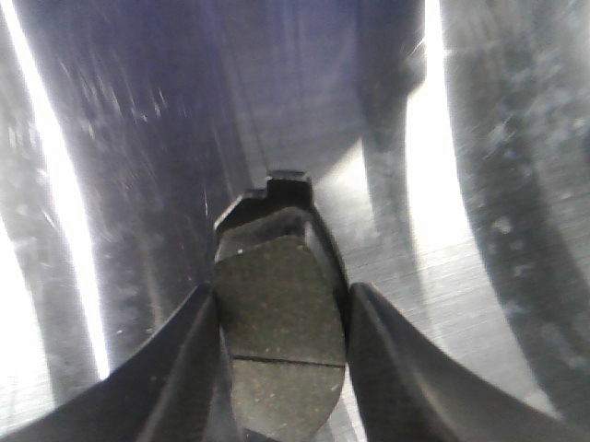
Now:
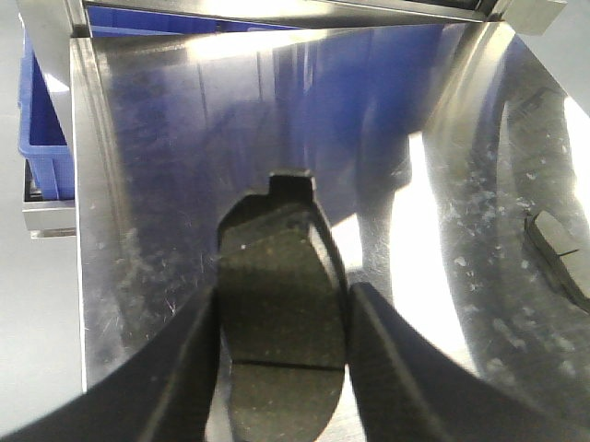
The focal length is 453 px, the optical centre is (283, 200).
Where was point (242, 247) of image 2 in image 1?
moved
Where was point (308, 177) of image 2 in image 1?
moved
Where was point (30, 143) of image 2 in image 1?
out of view
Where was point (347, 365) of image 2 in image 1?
on the gripper
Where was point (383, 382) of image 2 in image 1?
on the gripper
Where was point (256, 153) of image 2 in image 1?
[167, 30]
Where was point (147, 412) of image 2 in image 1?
on the gripper
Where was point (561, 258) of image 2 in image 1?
out of view
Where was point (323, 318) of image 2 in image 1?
moved
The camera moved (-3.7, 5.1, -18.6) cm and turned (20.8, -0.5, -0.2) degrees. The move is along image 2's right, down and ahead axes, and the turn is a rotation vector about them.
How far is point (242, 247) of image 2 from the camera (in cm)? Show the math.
Same point in image 1: it moved, so can't triangulate
Depth by eye ≈ 11.0 cm
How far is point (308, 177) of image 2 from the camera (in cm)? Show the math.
Same point in image 1: it moved, so can't triangulate
Depth by eye ≈ 10.9 cm
